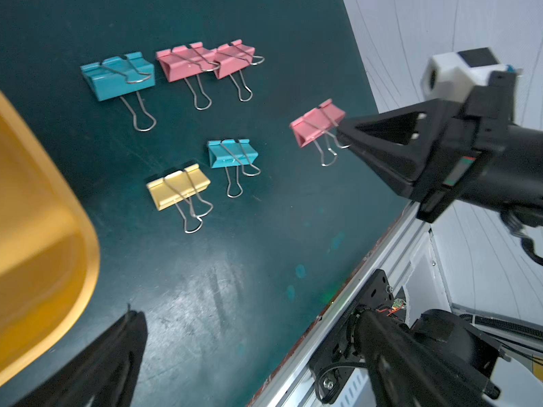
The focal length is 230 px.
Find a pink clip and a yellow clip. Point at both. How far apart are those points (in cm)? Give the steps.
Pink clip: at (183, 61), depth: about 21.6 cm
Yellow clip: at (163, 194), depth: about 20.8 cm
Difference across the image: about 11.9 cm
Depth difference = 21.6 - 20.8 = 0.8 cm
Total distance = sqrt(difference across the image^2 + depth difference^2) = sqrt(11.9^2 + 0.8^2) = 11.9 cm
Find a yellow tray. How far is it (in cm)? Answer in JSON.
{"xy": [15, 242], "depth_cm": 15.9}
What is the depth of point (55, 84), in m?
0.174
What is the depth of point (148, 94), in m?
0.210
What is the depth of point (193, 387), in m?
0.221
